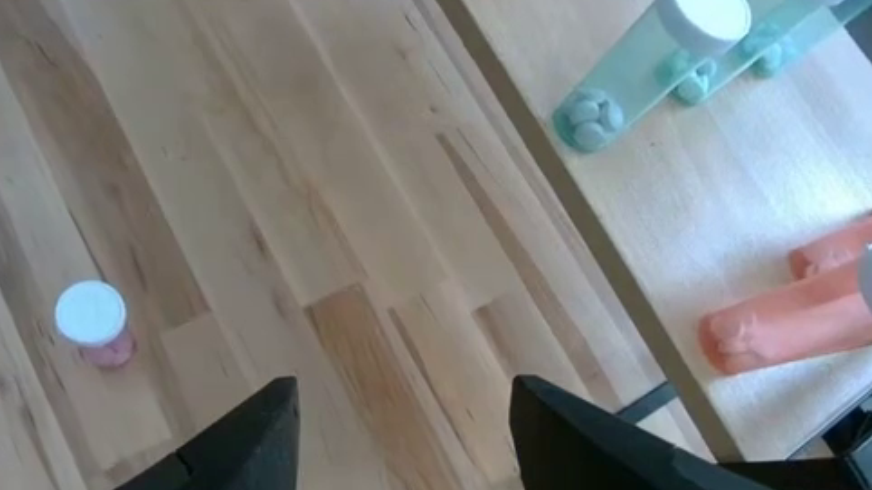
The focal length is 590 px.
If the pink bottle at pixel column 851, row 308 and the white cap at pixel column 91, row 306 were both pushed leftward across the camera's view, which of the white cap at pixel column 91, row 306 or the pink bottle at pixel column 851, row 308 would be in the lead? The white cap.
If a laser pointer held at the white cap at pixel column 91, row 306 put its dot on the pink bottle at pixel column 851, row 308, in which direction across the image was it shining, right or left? Right.
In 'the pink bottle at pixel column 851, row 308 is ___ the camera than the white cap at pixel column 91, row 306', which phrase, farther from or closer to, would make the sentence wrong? Farther from.
